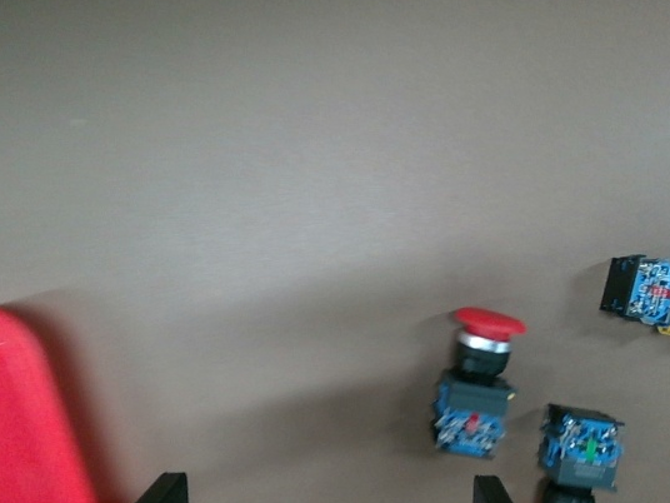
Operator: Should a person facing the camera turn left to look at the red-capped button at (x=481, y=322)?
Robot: yes
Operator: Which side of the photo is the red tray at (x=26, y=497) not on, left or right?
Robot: right
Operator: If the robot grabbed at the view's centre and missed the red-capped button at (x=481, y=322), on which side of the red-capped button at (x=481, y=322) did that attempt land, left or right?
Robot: left
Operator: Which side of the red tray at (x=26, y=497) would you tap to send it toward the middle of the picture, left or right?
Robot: left
